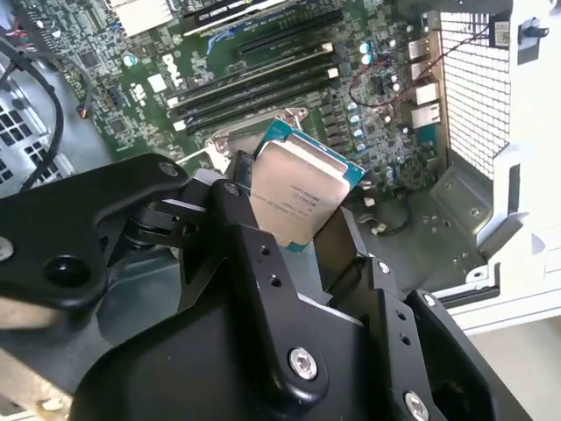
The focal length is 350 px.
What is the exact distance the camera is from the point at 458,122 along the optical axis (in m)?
0.278

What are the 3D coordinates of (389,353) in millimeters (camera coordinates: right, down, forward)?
(25, 33, 78)

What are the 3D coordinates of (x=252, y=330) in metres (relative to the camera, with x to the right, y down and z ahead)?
(-0.006, 0.024, 0.069)

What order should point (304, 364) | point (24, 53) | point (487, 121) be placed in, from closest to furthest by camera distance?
point (304, 364) → point (487, 121) → point (24, 53)

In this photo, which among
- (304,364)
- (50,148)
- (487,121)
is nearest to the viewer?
(304,364)

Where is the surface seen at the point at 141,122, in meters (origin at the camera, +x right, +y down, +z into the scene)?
(-0.130, -0.082, 0.324)

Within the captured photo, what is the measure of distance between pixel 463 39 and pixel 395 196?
173 millimetres

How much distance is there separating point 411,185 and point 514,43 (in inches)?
8.28

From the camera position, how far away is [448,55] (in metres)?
0.258

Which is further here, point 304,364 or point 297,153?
point 297,153

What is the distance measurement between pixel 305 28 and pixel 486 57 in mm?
147

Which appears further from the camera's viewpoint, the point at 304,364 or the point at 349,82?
the point at 349,82

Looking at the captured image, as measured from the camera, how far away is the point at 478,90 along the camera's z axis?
0.228m

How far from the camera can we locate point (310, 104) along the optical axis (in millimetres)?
321

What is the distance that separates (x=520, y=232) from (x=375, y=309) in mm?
182

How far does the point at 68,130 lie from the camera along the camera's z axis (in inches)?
13.41

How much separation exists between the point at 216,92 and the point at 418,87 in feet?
0.574

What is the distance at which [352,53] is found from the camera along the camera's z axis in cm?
29.9

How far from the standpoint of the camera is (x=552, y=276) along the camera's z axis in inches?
9.46

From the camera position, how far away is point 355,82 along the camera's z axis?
31.1 cm

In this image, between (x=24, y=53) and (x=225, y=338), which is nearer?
(x=225, y=338)

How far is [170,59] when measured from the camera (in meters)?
0.298

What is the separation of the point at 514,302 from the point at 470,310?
0.102 ft
